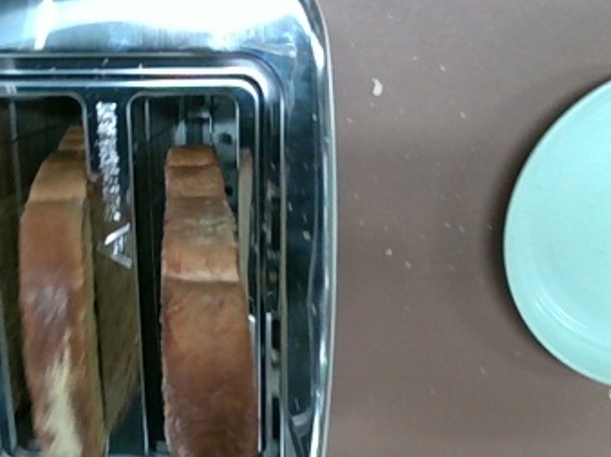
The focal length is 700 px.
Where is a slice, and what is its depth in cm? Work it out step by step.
Pixel: (206, 344)
Edge pixels: (161, 321), (245, 318)
Size in pixels = sqrt((245 - 161)^2 + (321 - 318)^2) = 84 px
Actual size ≈ 1.7 cm
Depth = focal length * actual size / size in pixels = 700 * 1.7 / 84 = 14.2 cm
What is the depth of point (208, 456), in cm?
13.7
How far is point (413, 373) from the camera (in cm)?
45.2
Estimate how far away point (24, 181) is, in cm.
25.6
